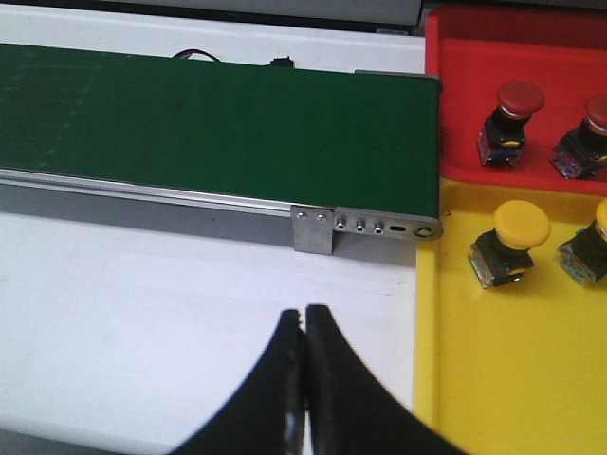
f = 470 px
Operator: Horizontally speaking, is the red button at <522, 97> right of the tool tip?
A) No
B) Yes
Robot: B
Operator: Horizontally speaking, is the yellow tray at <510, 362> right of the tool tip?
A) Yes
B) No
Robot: A
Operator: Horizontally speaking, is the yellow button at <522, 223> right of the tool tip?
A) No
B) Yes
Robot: B
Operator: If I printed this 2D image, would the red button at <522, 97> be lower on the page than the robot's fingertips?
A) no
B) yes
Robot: A
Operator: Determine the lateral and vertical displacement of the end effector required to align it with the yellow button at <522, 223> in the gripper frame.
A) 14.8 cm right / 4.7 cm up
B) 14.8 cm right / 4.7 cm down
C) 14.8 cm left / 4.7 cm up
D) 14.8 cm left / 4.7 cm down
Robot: B
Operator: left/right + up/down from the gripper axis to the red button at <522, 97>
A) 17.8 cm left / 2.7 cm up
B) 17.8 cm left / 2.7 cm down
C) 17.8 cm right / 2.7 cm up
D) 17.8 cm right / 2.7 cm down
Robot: C
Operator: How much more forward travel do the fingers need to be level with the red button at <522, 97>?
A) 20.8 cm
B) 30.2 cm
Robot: B
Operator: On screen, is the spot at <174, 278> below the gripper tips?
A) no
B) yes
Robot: A
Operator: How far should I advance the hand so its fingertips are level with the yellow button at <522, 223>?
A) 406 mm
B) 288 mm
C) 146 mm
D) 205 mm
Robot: D
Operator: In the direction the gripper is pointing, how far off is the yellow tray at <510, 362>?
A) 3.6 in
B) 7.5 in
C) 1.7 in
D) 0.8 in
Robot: B
